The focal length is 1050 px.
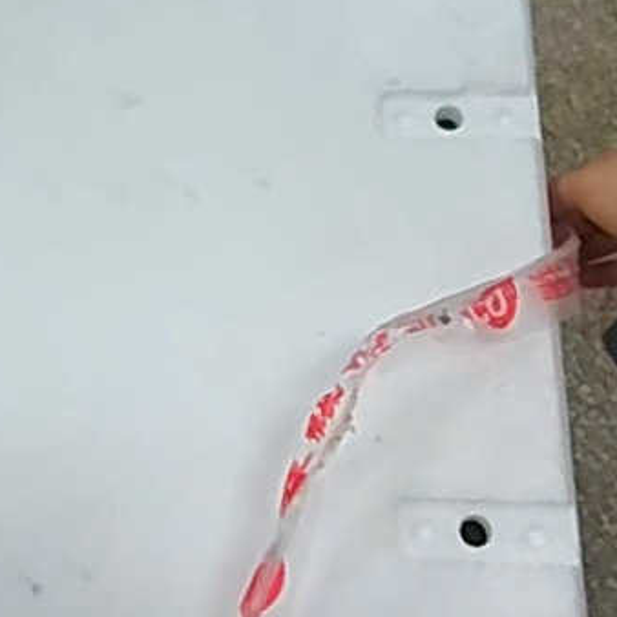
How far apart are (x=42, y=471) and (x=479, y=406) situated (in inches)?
8.36

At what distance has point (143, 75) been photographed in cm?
56.8

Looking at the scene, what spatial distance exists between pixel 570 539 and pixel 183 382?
199 millimetres

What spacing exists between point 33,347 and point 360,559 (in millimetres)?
191

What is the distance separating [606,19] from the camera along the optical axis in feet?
2.93

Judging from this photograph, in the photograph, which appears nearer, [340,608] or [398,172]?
[340,608]

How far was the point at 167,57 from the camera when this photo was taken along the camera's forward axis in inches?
22.45

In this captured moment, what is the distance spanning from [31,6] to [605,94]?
0.49m

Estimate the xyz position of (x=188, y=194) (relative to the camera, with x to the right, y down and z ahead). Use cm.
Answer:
(-6.3, -6.0, 55.0)

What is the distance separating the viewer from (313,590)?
48.2 cm

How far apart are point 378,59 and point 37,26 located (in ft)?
0.62

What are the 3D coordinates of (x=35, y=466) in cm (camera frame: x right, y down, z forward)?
(-13.1, 7.6, 49.9)

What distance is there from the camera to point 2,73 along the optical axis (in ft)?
1.87

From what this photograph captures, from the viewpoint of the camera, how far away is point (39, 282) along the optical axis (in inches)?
20.93

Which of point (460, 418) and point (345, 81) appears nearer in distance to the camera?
point (460, 418)

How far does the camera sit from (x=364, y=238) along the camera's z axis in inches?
21.51

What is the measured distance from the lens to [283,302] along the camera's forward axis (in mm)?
531

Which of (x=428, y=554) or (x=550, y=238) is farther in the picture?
(x=550, y=238)

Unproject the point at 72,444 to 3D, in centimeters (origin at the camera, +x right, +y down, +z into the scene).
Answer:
(-11.4, 6.6, 50.3)

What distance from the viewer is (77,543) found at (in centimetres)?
48.9

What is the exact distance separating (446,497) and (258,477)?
0.09 metres
